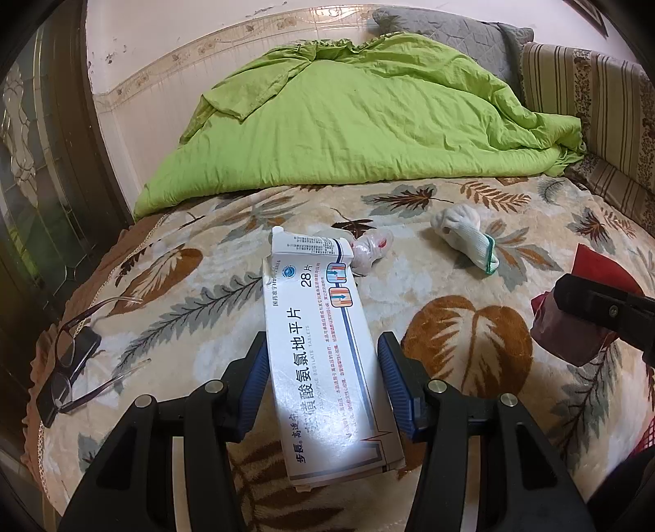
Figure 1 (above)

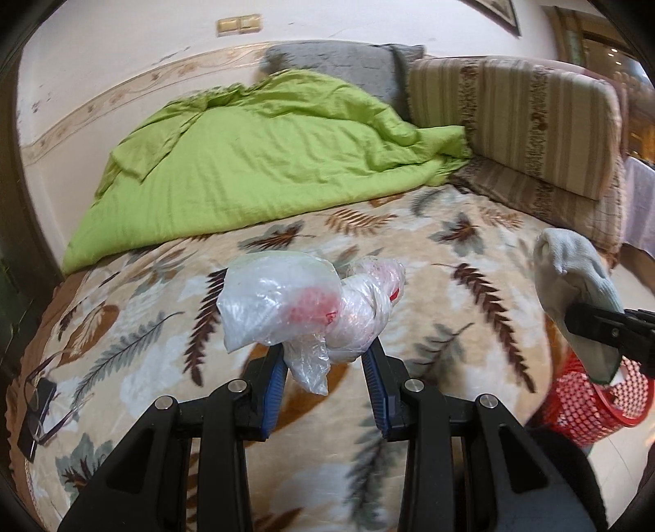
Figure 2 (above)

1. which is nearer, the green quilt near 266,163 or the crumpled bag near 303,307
the crumpled bag
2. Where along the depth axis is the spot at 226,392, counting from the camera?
about 7.3cm
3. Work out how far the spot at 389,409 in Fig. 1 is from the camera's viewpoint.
about 9.7cm
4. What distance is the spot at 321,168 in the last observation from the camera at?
about 63.9cm
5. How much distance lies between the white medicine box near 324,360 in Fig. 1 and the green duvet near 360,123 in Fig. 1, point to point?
about 53.7cm
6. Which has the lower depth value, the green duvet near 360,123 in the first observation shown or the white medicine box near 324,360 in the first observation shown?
the white medicine box
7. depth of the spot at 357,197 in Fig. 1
about 43.4cm
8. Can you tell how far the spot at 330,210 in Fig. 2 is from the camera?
about 59.3cm
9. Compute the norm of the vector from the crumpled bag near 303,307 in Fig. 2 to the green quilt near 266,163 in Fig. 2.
about 61.7cm
